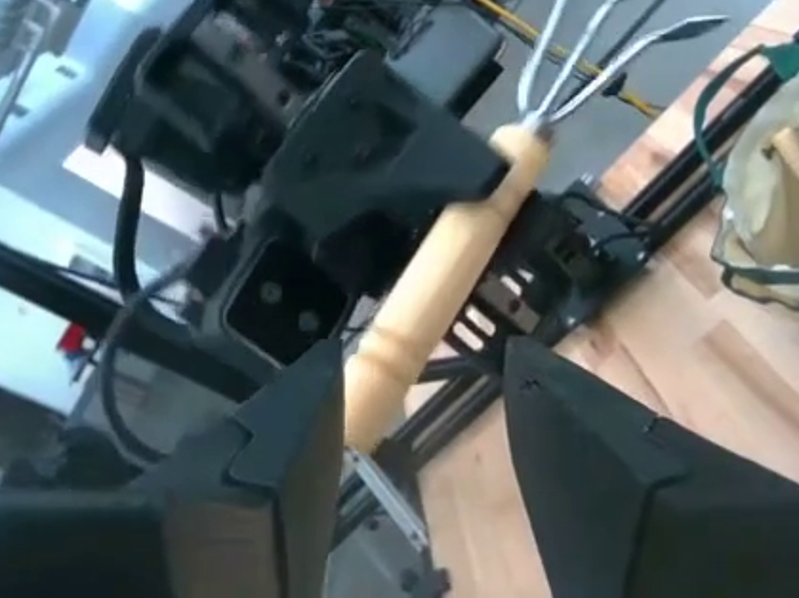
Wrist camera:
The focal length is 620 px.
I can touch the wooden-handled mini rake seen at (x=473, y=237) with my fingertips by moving 0.6 in to the right, 0.2 in up and 2.1 in forward.
